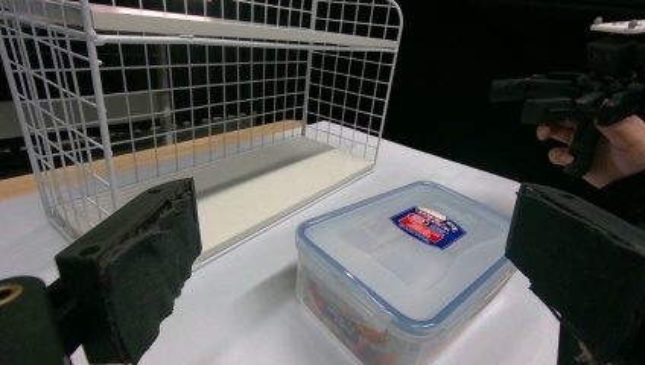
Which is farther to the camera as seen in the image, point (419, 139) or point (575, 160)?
point (419, 139)

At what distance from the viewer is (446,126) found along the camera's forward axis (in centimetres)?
82.3

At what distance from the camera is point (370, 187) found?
48.5 cm

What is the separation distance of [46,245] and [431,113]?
31.10 inches

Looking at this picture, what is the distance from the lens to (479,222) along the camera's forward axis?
0.29 metres

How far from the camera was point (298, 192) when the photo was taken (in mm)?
416

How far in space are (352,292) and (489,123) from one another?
0.70m

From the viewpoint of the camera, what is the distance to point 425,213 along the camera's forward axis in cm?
29.0

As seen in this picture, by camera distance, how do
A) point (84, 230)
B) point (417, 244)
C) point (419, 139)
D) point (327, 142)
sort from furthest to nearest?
point (419, 139) → point (327, 142) → point (84, 230) → point (417, 244)

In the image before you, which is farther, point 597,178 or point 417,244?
point 597,178

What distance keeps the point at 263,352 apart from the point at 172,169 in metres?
0.31

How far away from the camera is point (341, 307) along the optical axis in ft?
0.75

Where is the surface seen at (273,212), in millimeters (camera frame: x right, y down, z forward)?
(-55, 33, 369)

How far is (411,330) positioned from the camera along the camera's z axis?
0.18 meters

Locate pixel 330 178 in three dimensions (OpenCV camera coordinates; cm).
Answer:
(1.1, -0.6, 46.4)

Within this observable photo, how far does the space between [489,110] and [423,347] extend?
0.71 metres

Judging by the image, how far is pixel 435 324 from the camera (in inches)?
7.20

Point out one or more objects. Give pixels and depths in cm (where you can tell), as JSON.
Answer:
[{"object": "box", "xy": [403, 257], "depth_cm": 23.5}, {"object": "rack", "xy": [206, 114]}]
